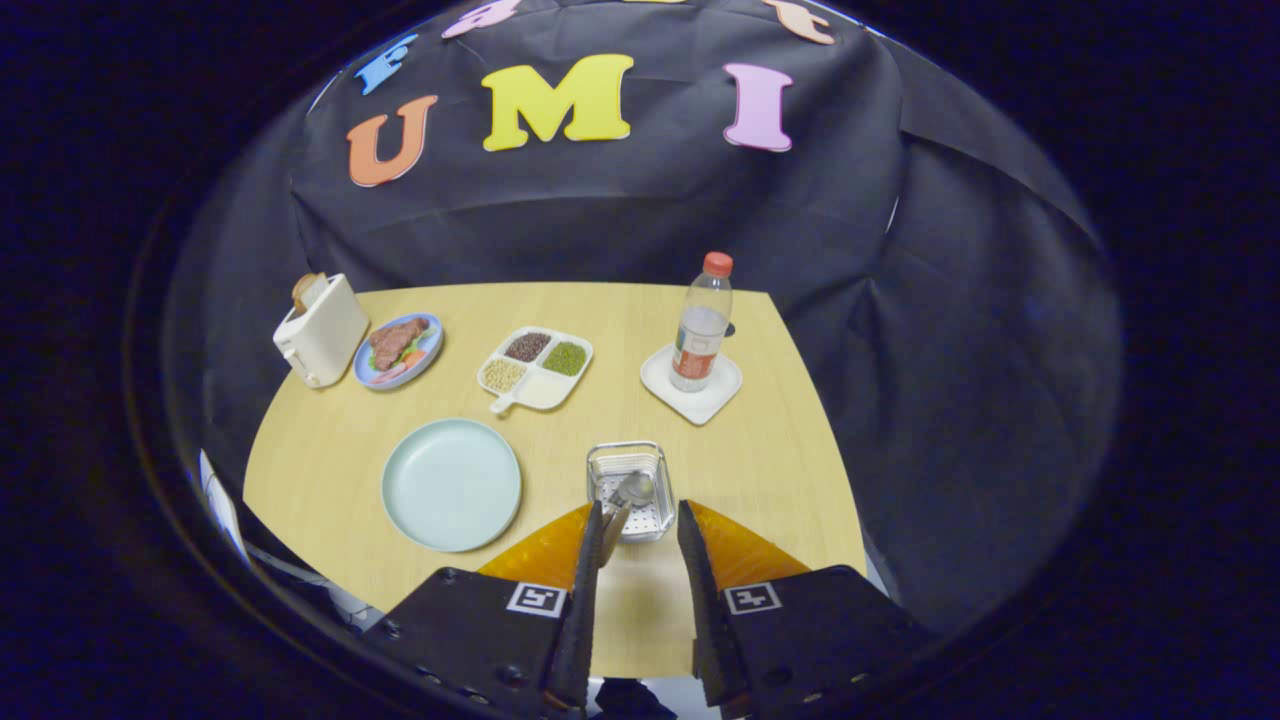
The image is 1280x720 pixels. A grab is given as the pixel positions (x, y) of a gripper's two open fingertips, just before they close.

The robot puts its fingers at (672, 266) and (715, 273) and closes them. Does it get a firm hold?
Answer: No

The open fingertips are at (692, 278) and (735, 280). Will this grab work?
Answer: Yes

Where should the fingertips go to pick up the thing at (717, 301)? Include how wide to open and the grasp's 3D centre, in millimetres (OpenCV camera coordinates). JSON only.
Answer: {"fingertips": [[692, 271], [736, 279]], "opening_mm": 53, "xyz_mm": [75, -120, 355]}

